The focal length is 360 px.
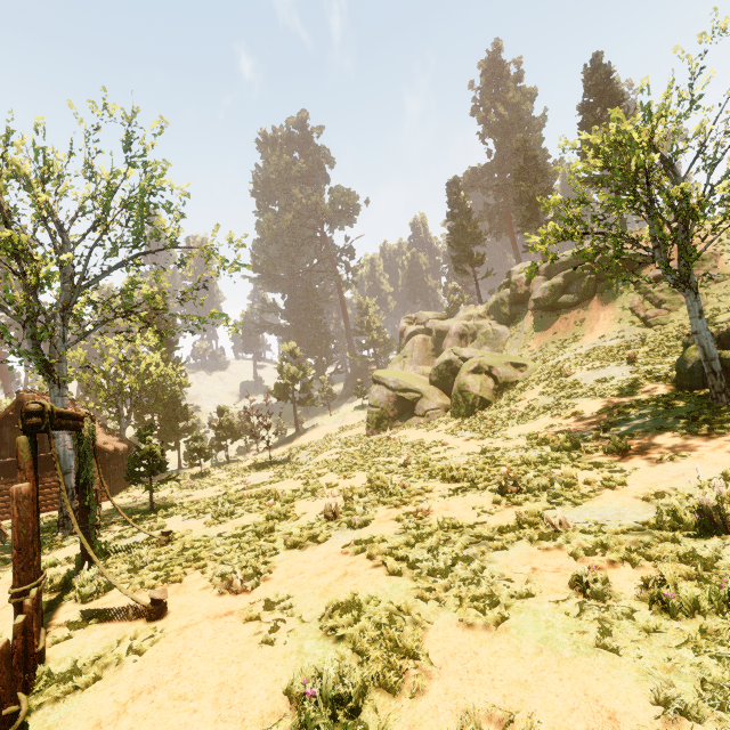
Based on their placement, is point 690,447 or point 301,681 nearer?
point 301,681

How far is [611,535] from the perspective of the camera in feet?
18.8

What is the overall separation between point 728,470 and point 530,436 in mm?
6924

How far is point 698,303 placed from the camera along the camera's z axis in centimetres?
1098

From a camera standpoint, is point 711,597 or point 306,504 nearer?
point 711,597

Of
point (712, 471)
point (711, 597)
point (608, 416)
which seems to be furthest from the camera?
point (608, 416)

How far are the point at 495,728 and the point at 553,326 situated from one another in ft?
96.0

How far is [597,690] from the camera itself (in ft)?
10.6

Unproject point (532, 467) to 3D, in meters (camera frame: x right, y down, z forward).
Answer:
(4.64, 2.83, 10.13)

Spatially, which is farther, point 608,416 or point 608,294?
point 608,294

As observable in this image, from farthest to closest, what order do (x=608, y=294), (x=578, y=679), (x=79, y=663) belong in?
(x=608, y=294)
(x=79, y=663)
(x=578, y=679)

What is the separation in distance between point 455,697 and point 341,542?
4.35 meters

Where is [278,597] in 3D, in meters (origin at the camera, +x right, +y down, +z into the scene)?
(-1.35, 3.64, 5.73)

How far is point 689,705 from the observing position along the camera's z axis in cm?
289

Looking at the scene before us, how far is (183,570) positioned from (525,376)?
22.0 m

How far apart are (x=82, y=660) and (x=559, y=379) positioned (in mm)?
21132

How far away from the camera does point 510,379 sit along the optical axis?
23.8 metres

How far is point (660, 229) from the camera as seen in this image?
34.8 ft

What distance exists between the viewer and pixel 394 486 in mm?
11500

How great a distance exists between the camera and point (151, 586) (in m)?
6.88

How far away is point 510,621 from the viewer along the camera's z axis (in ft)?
14.1

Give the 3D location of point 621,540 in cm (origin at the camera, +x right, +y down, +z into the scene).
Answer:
(383, 262, 546)

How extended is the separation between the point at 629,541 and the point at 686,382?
10.5 metres
